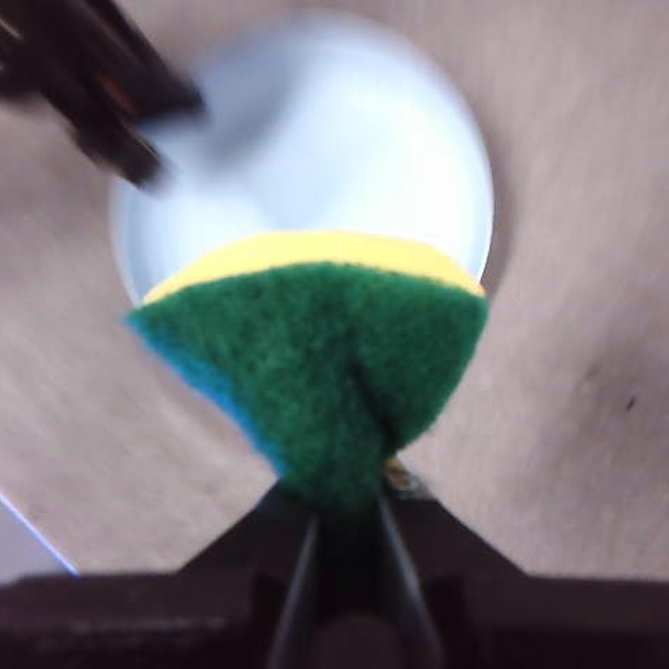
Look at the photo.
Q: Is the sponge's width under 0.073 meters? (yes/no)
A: yes
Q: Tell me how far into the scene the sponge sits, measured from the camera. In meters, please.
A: 0.096 meters
